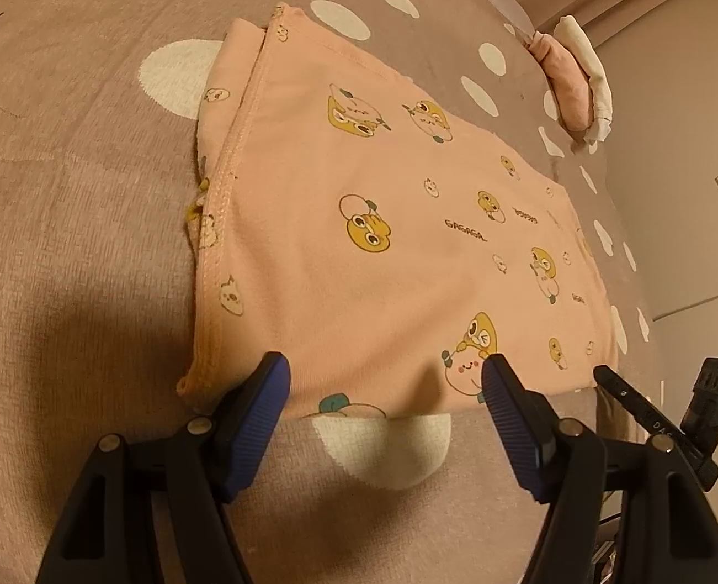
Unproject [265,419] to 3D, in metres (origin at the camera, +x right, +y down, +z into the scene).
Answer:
(-0.026, 0.035, 0.087)

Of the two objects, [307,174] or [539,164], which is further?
[539,164]

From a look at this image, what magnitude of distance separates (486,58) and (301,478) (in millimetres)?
608

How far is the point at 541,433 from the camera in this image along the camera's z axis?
0.070 meters

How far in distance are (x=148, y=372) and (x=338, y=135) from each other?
12.9cm

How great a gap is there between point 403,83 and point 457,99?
0.116m

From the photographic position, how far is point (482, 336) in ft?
0.542

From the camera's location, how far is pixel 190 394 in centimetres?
8.6

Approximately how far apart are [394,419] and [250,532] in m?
0.072

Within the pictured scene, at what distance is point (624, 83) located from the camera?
893 mm

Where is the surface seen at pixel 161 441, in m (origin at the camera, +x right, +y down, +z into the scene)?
(-0.053, 0.040, 0.072)

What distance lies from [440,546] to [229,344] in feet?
0.399

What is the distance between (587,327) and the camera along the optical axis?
9.79 inches

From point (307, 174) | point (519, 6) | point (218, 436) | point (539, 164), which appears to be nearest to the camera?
point (218, 436)

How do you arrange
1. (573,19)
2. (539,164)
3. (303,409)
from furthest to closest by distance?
(573,19) > (539,164) > (303,409)

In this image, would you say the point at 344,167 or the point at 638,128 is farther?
the point at 638,128

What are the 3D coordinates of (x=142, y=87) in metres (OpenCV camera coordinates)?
(-0.104, -0.091, 0.112)

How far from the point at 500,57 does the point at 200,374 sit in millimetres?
638

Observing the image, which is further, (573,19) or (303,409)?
(573,19)

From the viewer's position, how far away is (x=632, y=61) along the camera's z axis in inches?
33.14

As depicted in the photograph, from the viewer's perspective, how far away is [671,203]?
2.491 ft

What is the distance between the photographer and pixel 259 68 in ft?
0.466

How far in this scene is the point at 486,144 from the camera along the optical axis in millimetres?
261
